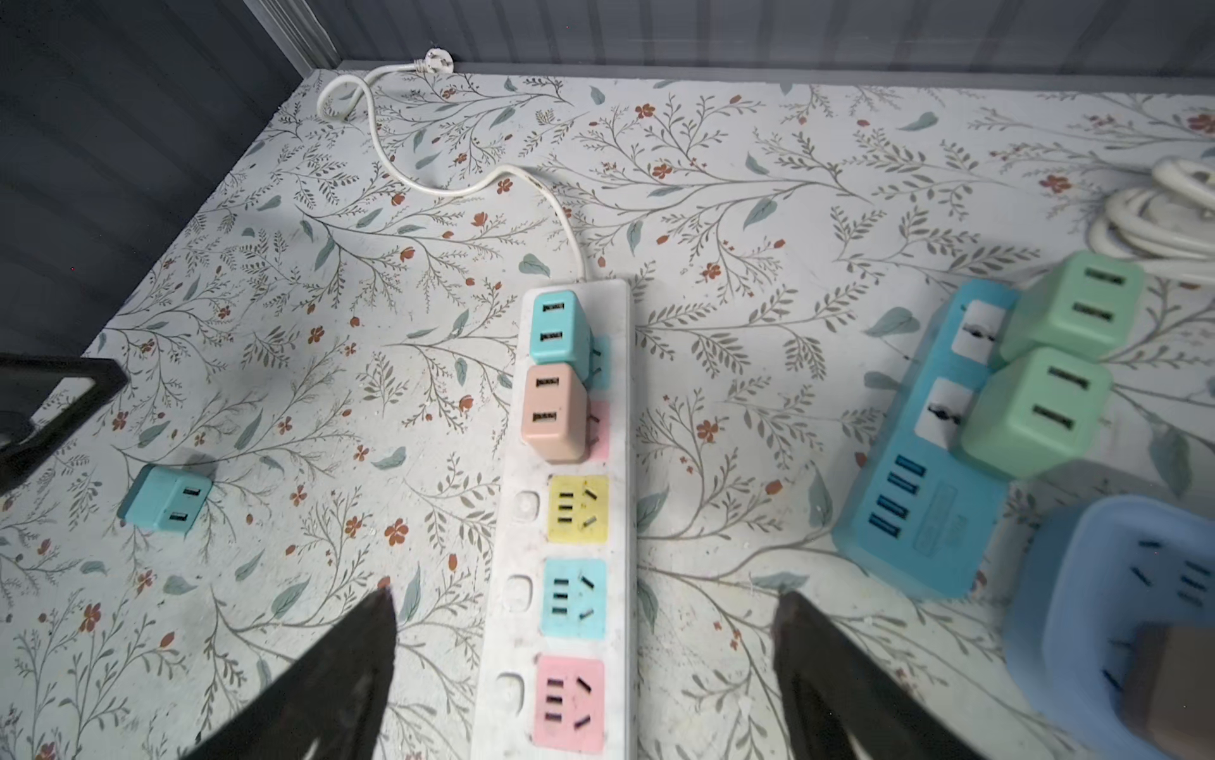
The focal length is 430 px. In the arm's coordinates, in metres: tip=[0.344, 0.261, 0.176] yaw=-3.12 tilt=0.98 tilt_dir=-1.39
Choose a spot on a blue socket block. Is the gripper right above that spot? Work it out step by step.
Blue socket block: at (934, 460)
Going straight down, the gripper lands at: (649, 613)
Error right in the picture ≈ 0.145 m
Error up in the picture ≈ 0.059 m
Picture right, in the arm's axes = (cos(yaw), sin(yaw)) = (cos(-3.12), sin(-3.12)) = (-1.000, -0.022)
Picture up, in the arm's axes = (-sin(yaw), cos(yaw)) = (0.022, -1.000)
Move = error right × picture right + error up × picture up = 0.145 × (-1.000, -0.022) + 0.059 × (0.022, -1.000) = (-0.144, -0.062) m
Goal = tip + move = (0.344, 0.261) + (-0.144, -0.062) = (0.200, 0.199) m
Length of the move = √((-0.144)² + (-0.062)²) = 0.157 m
Lined up (within 0.02 m)? 0.157 ≥ 0.02, so no
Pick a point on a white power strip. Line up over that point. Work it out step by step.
White power strip: at (621, 527)
Going straight down, the gripper lands at: (649, 613)
Error right in the picture ≈ -0.009 m
Error up in the picture ≈ 0.038 m
Picture right, in the arm's axes = (cos(yaw), sin(yaw)) = (cos(-3.12), sin(-3.12)) = (-1.000, -0.022)
Picture up, in the arm's axes = (-sin(yaw), cos(yaw)) = (0.022, -1.000)
Move = error right × picture right + error up × picture up = -0.009 × (-1.000, -0.022) + 0.038 × (0.022, -1.000) = (0.010, -0.038) m
Goal = tip + move = (0.344, 0.261) + (0.010, -0.038) = (0.354, 0.223) m
Length of the move = √(0.010² + (-0.038)²) = 0.039 m
Lined up before the move (within 0.02 m)? 0.039 ≥ 0.02, so no
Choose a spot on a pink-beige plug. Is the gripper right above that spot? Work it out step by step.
Pink-beige plug: at (555, 410)
Going straight down, the gripper lands at: (649, 613)
Error right in the picture ≈ -0.033 m
Error up in the picture ≈ 0.085 m
Picture right, in the arm's axes = (cos(yaw), sin(yaw)) = (cos(-3.12), sin(-3.12)) = (-1.000, -0.022)
Picture up, in the arm's axes = (-sin(yaw), cos(yaw)) = (0.022, -1.000)
Move = error right × picture right + error up × picture up = -0.033 × (-1.000, -0.022) + 0.085 × (0.022, -1.000) = (0.035, -0.084) m
Goal = tip + move = (0.344, 0.261) + (0.035, -0.084) = (0.379, 0.177) m
Length of the move = √(0.035² + (-0.084)²) = 0.091 m
Lined up (within 0.02 m)? 0.091 ≥ 0.02, so no
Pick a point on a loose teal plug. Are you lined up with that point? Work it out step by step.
Loose teal plug: at (169, 508)
Going straight down, the gripper lands at: (649, 613)
Error right in the picture ≈ -0.349 m
Error up in the picture ≈ 0.068 m
Picture right, in the arm's axes = (cos(yaw), sin(yaw)) = (cos(-3.12), sin(-3.12)) = (-1.000, -0.022)
Picture up, in the arm's axes = (-sin(yaw), cos(yaw)) = (0.022, -1.000)
Move = error right × picture right + error up × picture up = -0.349 × (-1.000, -0.022) + 0.068 × (0.022, -1.000) = (0.350, -0.060) m
Goal = tip + move = (0.344, 0.261) + (0.350, -0.060) = (0.694, 0.201) m
Length of the move = √(0.350² + (-0.060)²) = 0.355 m
Lined up (within 0.02 m)? 0.355 ≥ 0.02, so no
